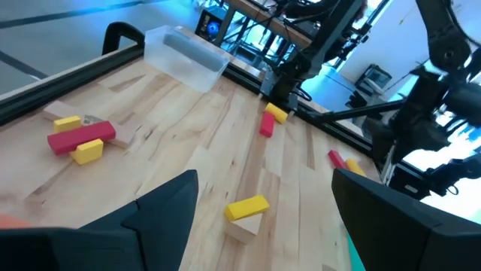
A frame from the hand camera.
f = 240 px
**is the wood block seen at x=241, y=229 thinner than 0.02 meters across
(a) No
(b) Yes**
a

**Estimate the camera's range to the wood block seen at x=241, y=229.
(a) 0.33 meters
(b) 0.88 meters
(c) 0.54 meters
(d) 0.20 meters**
a

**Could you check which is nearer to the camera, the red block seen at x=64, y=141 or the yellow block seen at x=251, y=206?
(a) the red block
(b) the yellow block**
a

